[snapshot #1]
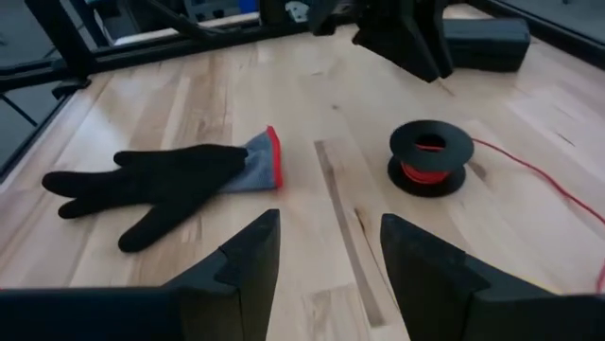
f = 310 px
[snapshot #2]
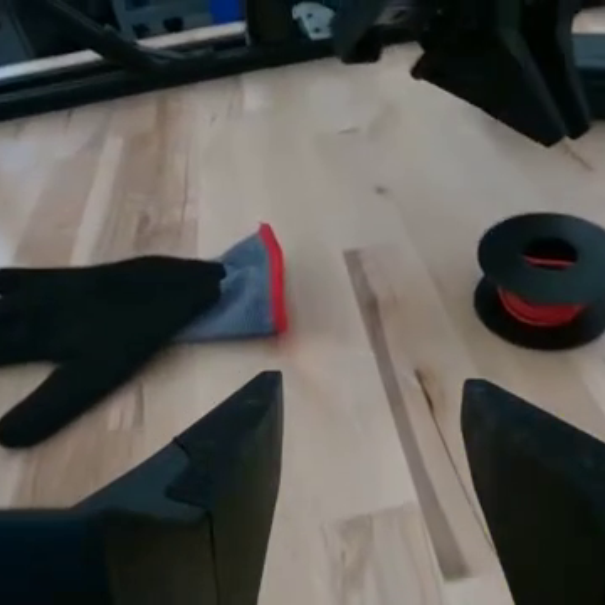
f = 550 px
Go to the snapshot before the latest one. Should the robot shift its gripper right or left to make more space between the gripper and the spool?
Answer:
left
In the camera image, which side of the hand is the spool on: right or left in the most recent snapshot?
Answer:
right
